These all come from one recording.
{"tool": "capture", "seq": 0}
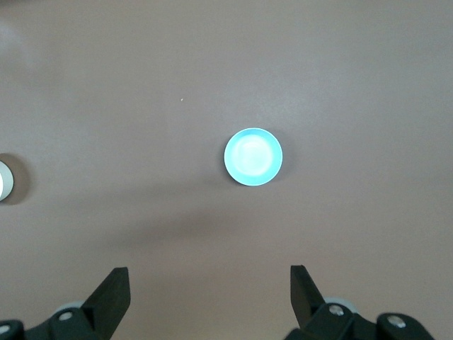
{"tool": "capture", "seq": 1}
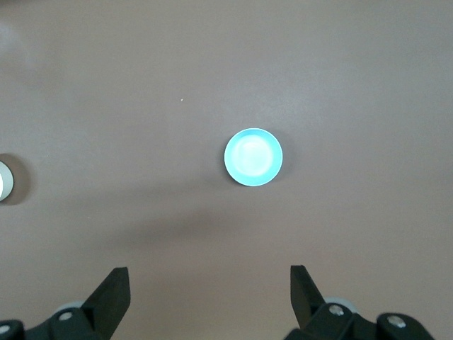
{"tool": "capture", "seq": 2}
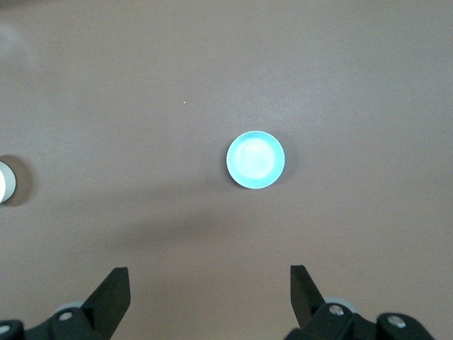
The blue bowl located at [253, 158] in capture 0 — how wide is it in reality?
I'd estimate 0.123 m.
